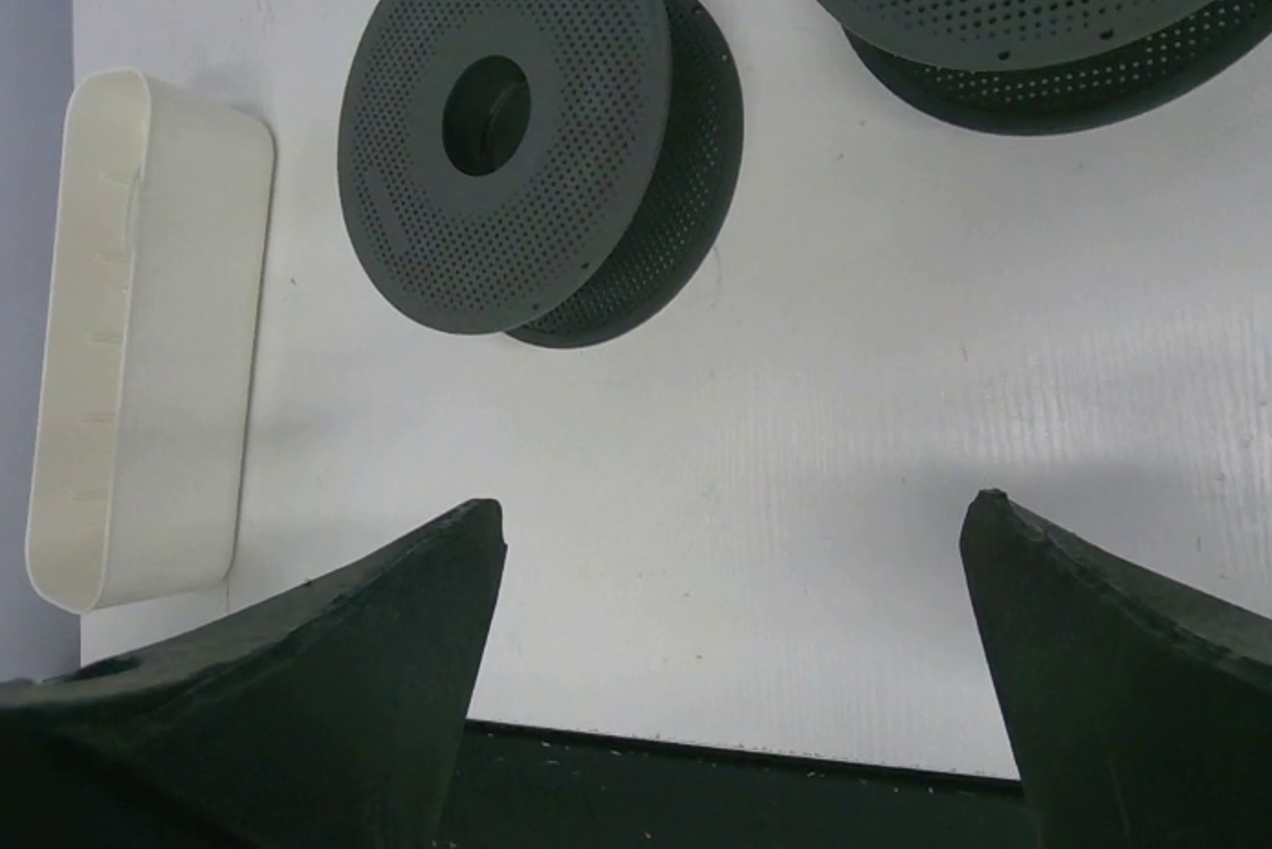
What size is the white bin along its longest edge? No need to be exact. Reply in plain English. At its longest, the white bin measures roughly 318 mm.
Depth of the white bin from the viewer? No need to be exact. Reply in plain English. The photo places the white bin at a depth of 477 mm.
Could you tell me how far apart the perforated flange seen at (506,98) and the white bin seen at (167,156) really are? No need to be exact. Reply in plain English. The 3D distance between the perforated flange seen at (506,98) and the white bin seen at (167,156) comes to 253 mm.
